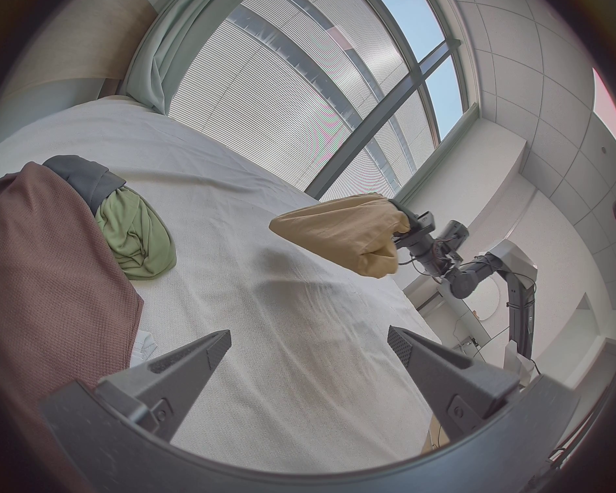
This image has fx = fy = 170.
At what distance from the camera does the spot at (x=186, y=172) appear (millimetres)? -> The depth is 362 mm.
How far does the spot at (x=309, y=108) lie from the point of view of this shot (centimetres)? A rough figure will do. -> Maybe 101 cm.
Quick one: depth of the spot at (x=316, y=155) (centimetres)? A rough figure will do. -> I'd estimate 131 cm.
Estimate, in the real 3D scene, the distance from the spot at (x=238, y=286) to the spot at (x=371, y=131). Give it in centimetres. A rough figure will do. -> Looks like 157 cm.
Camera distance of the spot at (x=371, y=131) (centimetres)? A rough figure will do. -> Maybe 122 cm.
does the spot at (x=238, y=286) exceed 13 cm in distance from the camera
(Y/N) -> Y
